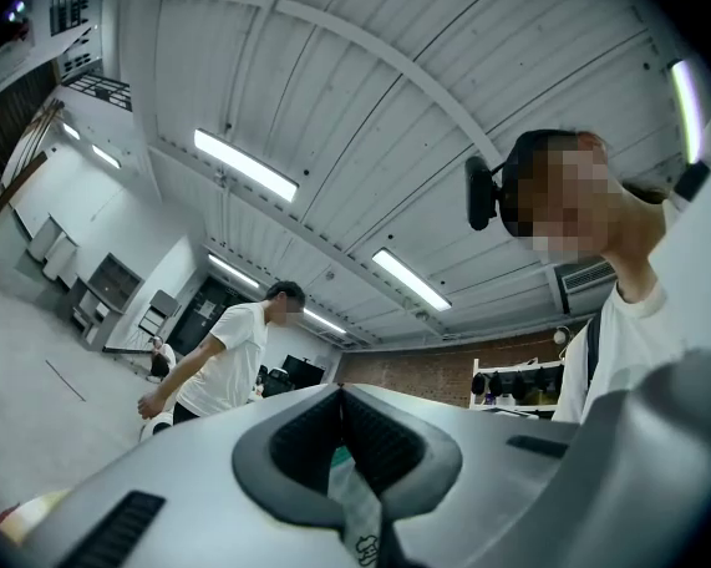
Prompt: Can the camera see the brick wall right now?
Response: yes

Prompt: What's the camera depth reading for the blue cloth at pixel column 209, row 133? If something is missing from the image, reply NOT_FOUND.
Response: NOT_FOUND

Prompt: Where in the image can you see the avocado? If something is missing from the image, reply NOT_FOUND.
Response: NOT_FOUND

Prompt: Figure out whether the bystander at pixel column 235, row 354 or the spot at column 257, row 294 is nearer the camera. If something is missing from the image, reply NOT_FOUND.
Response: the bystander at pixel column 235, row 354

